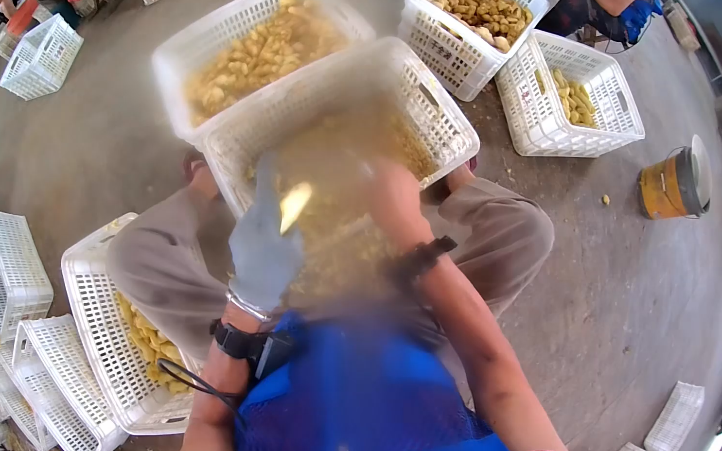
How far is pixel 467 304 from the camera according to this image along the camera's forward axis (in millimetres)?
356

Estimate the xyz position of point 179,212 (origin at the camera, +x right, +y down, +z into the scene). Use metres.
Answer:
(-0.386, -0.029, 0.554)

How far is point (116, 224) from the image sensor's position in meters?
0.507

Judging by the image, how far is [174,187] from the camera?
0.795m

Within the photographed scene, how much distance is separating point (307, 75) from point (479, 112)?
63.5 centimetres

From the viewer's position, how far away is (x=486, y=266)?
0.429 metres

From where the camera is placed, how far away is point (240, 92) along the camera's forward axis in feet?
2.336

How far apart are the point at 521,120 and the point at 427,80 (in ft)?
1.480

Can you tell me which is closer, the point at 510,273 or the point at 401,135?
the point at 510,273

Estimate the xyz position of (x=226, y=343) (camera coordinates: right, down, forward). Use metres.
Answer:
(-0.153, 0.135, 0.299)

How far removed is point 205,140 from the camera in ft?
1.765

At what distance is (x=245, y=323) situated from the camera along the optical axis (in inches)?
12.22

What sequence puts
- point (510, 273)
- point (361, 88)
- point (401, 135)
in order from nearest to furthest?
point (510, 273) → point (361, 88) → point (401, 135)

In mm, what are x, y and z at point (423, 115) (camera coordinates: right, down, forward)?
(162, -284, 731)

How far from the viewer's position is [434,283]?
38.3cm

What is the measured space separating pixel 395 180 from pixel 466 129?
32.3cm

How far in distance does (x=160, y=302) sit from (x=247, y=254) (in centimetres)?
23.3

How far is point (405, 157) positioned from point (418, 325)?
0.607 metres

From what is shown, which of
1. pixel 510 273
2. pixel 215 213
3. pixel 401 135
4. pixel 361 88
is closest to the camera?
pixel 510 273

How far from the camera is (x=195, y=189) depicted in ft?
2.163

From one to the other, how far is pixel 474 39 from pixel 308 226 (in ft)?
2.338

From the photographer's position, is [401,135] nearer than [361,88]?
No
